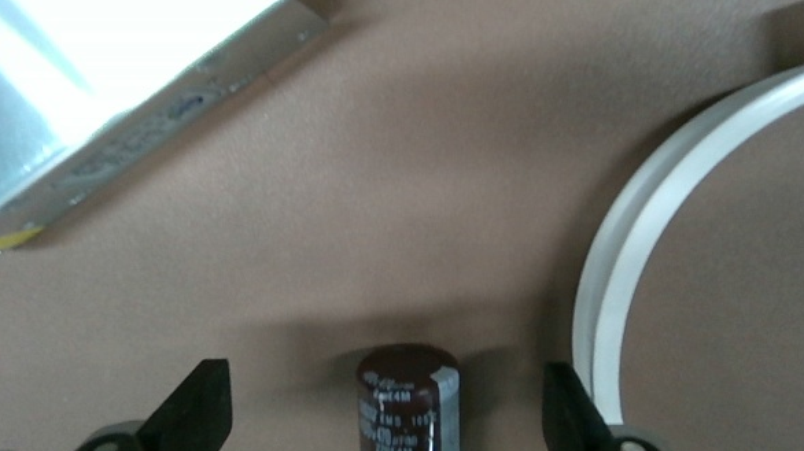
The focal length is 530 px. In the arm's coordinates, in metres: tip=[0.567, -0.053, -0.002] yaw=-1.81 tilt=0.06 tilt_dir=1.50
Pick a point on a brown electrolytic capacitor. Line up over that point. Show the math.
Brown electrolytic capacitor: at (409, 432)
Spot straight below the gripper: (386, 390)
Offset right in the picture: about 0.008 m
Offset up in the picture: about -0.001 m
Picture right, in the arm's axes = (cos(yaw), sin(yaw)) = (cos(-1.81), sin(-1.81)) = (-0.237, -0.972)
Picture up, in the arm's axes = (-sin(yaw), cos(yaw)) = (0.972, -0.237)
Move = offset right * picture right + offset up * picture up = 0.008 * (-0.237, -0.972) + (-0.001) * (0.972, -0.237) = (-0.003, -0.008) m
Goal = tip + move = (0.567, -0.053) + (-0.003, -0.008) = (0.564, -0.061) m
Length of the move = sqrt((-0.003)^2 + (-0.008)^2) = 0.009 m
Lined up to begin with (within 0.02 m)? 0.009 < 0.02, so yes
